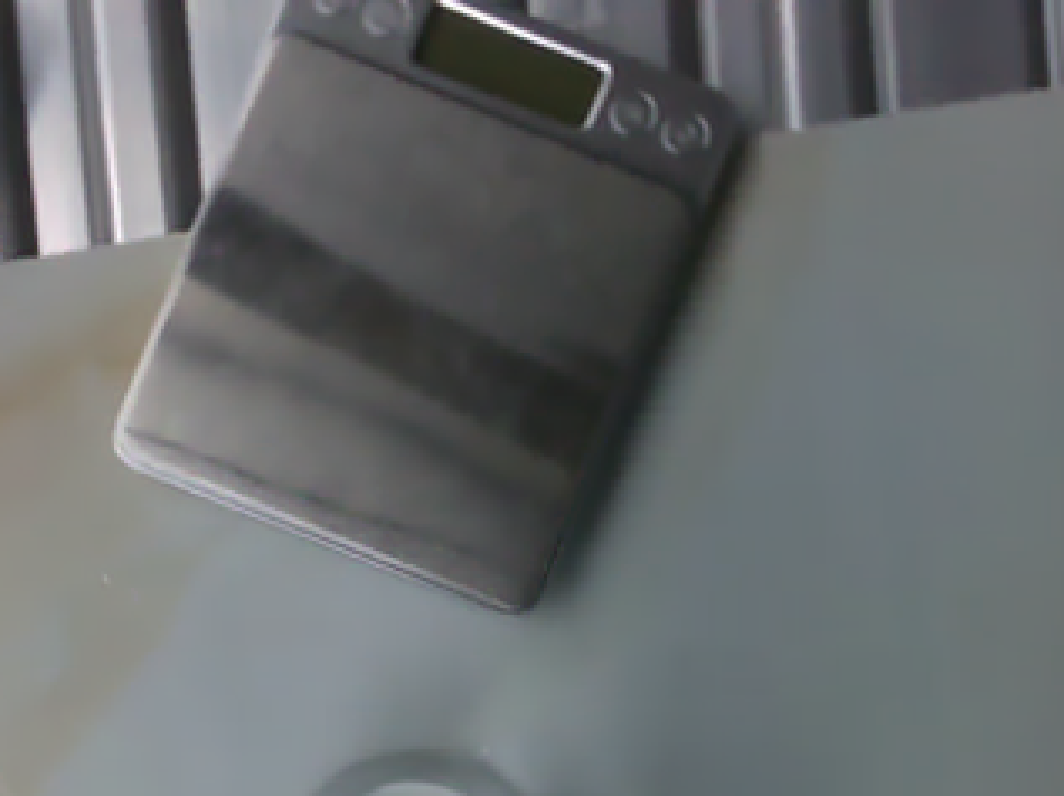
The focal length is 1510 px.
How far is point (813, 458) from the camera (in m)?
0.348
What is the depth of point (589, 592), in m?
0.351
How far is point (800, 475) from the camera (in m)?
0.348
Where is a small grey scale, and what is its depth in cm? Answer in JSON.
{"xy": [461, 203], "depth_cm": 33.6}
